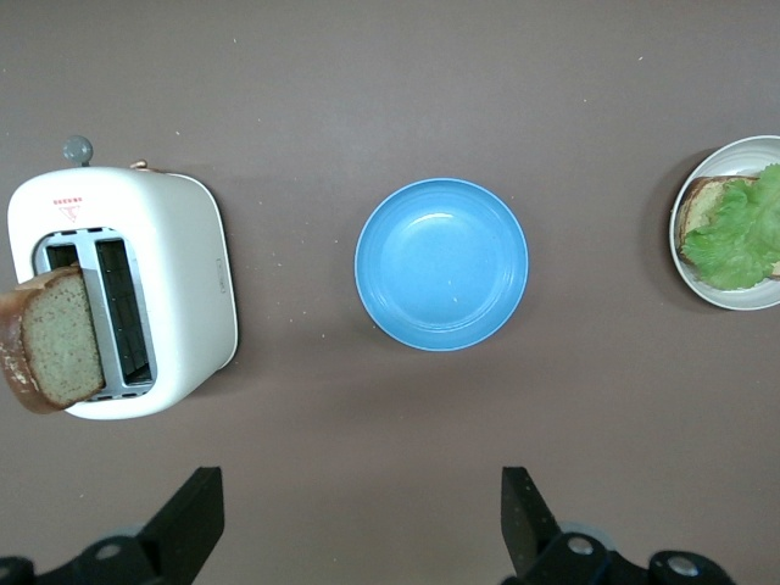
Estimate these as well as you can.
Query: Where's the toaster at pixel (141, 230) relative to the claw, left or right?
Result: Left
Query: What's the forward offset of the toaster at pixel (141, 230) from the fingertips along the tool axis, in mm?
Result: 238 millimeters
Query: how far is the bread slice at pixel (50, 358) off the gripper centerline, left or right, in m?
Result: 0.254 meters to the left
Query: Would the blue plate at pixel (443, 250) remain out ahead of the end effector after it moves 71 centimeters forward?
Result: No
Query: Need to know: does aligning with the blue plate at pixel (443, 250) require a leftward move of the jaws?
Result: No
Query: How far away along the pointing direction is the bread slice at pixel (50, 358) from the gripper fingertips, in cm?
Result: 19.6 centimeters
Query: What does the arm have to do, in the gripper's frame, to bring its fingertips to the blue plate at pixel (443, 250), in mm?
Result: 67 millimeters to the right / 83 millimeters up / 398 millimeters forward
